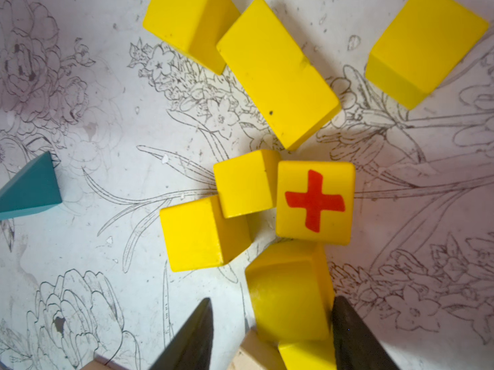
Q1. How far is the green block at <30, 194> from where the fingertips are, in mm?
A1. about 191mm

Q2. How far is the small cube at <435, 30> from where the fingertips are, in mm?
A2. about 113mm

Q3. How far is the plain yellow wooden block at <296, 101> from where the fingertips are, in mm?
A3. about 85mm

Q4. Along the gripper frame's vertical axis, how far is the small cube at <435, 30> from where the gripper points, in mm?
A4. up: 96mm

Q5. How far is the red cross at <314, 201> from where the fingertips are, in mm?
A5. about 48mm

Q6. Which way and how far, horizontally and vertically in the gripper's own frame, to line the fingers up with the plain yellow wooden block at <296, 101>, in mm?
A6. right: 10mm; up: 73mm

